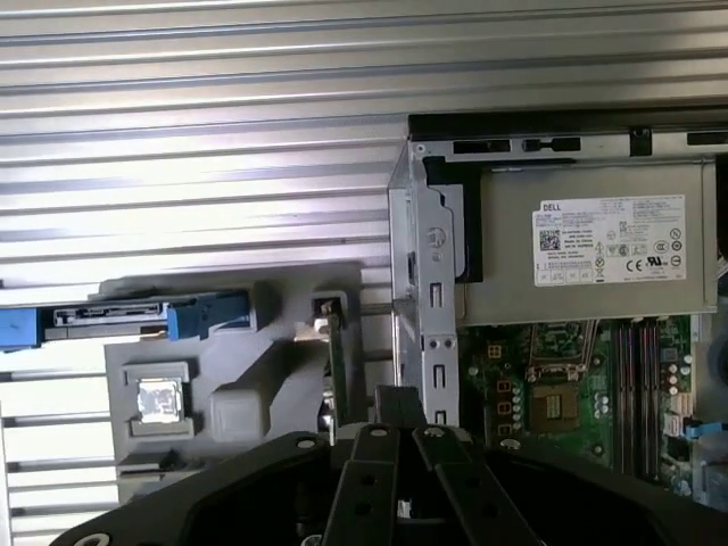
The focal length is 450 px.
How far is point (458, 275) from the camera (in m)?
0.21
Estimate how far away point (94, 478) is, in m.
0.38
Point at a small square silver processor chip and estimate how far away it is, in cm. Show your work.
Location: (160, 395)
Endpoints: (160, 379), (160, 423)
Size in pixels = 423 - 379 = 44 px
Real size ~ 3.6 cm
Distance = focal length * real size / size in pixels = 450 * 3.6 / 44 = 36.8 cm
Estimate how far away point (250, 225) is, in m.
0.38
